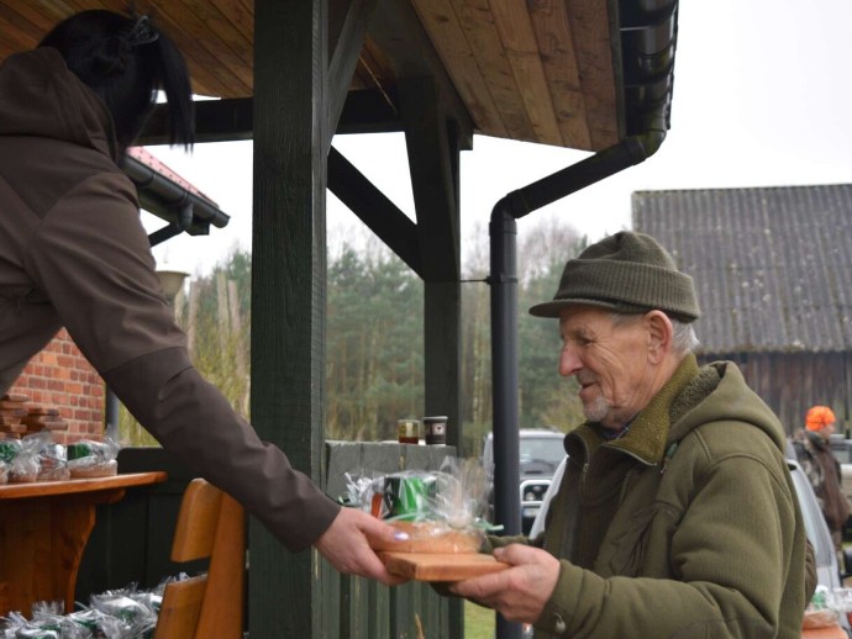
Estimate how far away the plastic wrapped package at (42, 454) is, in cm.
426.2
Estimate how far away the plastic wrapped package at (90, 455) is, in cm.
452.7
